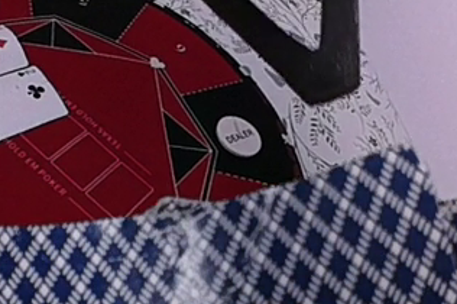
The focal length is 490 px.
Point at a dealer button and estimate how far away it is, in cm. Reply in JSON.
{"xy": [240, 138], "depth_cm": 46.2}
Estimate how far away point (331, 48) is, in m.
0.123
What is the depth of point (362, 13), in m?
0.718
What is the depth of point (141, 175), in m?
0.383
